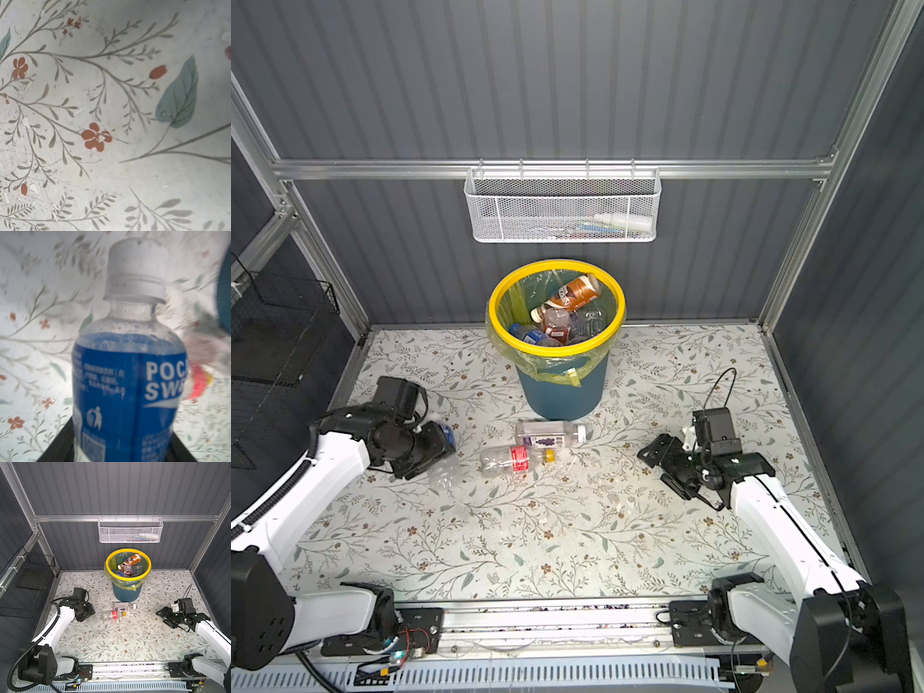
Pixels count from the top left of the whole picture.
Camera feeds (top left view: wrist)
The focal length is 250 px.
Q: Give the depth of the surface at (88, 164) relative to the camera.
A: 173 millimeters
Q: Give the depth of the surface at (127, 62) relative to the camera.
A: 158 millimeters
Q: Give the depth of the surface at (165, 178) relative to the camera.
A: 159 millimeters
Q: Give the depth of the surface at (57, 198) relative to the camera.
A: 186 millimeters
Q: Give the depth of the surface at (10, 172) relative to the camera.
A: 199 millimeters
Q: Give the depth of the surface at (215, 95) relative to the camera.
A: 147 millimeters
